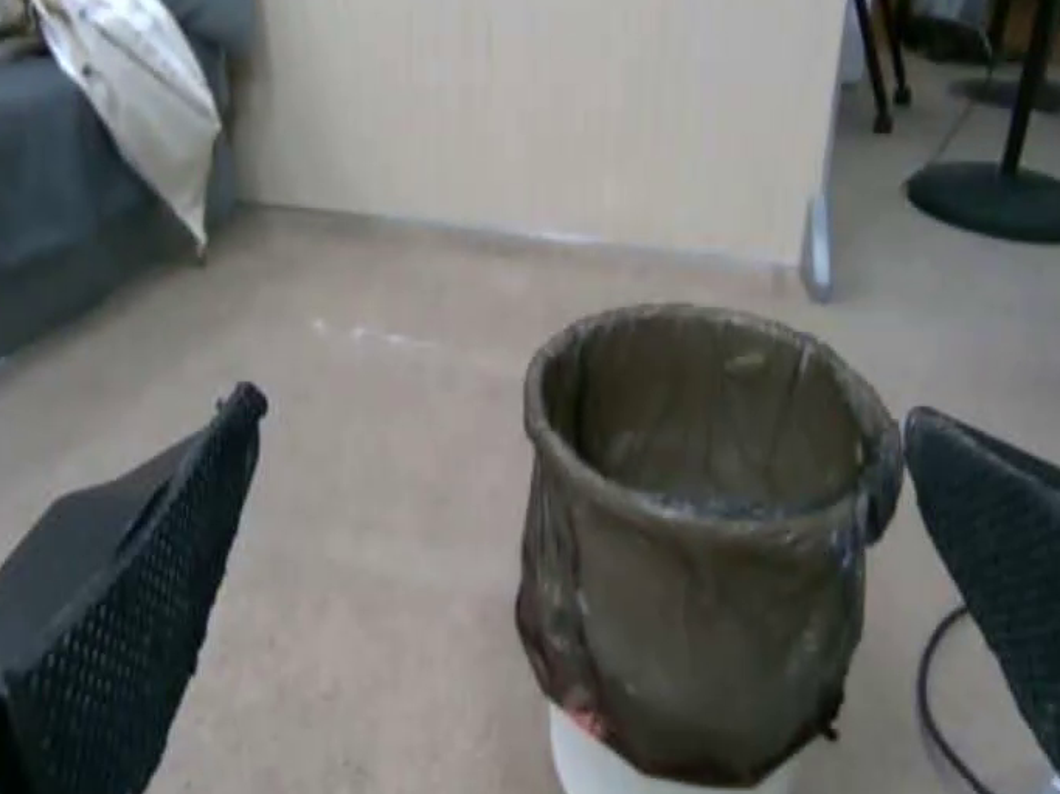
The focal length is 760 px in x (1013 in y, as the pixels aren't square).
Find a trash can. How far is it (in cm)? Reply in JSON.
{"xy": [697, 585], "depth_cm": 45.5}
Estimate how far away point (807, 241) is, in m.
1.440
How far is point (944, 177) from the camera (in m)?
1.853
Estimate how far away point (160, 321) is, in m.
1.245
